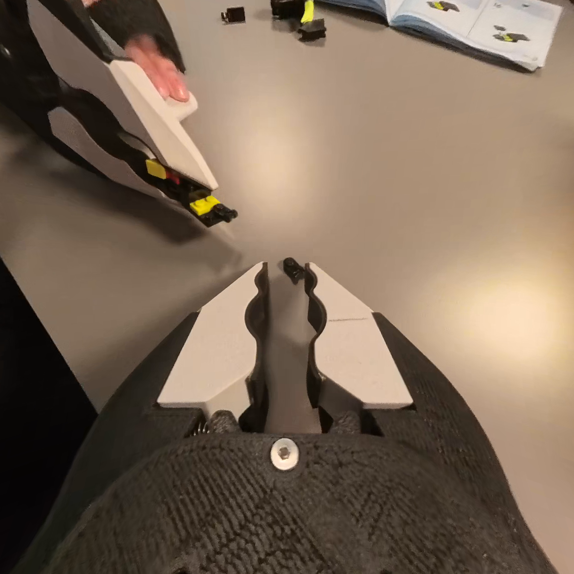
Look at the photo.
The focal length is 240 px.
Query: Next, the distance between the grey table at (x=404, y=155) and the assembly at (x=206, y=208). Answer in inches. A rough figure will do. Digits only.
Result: 6
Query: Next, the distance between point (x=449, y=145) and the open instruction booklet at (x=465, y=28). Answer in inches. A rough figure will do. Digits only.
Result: 5
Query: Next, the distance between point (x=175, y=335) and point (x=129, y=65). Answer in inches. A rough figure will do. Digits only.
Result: 5
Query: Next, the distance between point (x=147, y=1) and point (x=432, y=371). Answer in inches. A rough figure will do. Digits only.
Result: 8
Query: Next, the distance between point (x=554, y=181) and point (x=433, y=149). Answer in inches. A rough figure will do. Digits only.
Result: 3
